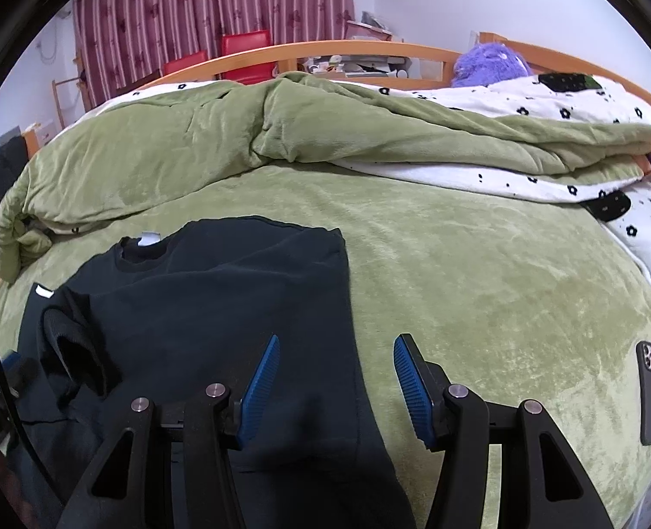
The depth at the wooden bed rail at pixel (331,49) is 26.2 in.
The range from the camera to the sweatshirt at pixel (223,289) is 9.3 in.
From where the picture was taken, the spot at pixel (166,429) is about 2.4 in away.
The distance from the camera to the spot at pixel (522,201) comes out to 14.2 in.
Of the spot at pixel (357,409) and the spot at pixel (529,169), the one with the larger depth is the spot at pixel (529,169).
